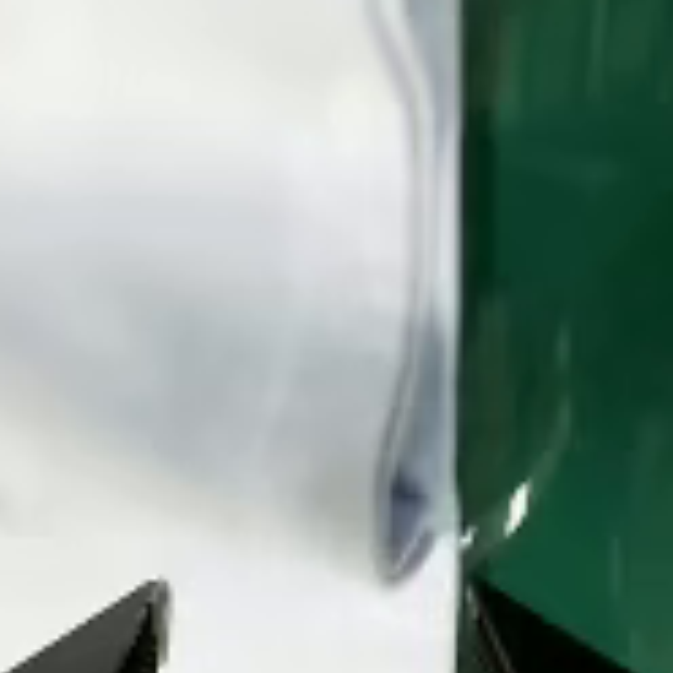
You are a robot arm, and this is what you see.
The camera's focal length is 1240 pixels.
straight-line distance the spot at (116, 344) to the spot at (111, 176) (centimetres): 3.2
the spot at (62, 290) z-depth (centimetres): 24.0
depth of the spot at (143, 219) (centimetres): 23.0
lens-to-spot at (105, 246) distance (centimetres): 23.4
the spot at (111, 176) camera distance (centimetres): 23.3
